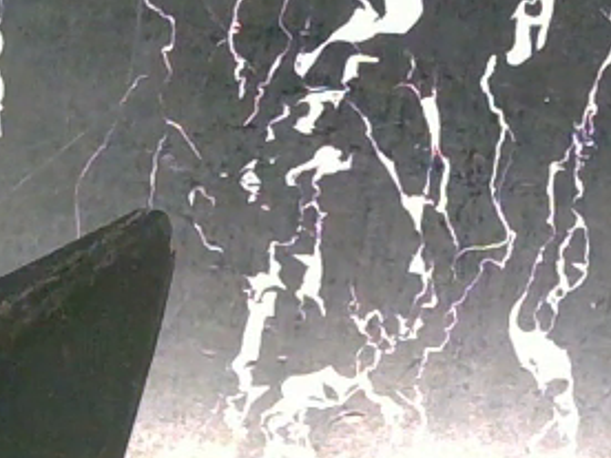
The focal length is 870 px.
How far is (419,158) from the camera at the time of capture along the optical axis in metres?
0.299

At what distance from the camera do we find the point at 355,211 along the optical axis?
11.85 inches

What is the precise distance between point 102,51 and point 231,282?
87 mm

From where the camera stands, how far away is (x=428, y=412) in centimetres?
31.0

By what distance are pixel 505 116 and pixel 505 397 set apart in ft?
0.327

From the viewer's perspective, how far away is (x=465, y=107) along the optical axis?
0.296 m

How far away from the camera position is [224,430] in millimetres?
310

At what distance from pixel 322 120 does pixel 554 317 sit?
0.108m

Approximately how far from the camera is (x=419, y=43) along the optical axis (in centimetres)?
29.4

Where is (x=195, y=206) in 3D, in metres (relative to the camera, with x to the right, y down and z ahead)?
(-0.036, -0.008, 0.301)

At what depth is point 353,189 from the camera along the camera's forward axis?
30.0cm

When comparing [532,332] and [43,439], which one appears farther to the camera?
[532,332]

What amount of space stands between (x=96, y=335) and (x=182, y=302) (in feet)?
0.587

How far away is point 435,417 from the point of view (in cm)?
31.0

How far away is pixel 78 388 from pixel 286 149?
184 mm

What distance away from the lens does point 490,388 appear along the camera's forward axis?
0.309m

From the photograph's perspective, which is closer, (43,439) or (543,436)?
(43,439)

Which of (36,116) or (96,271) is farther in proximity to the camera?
(36,116)

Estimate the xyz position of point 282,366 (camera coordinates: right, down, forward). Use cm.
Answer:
(-0.7, 4.6, 30.8)

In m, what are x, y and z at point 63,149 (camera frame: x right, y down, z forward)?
(-0.078, -0.027, 0.298)

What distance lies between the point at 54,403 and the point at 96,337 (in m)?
0.014
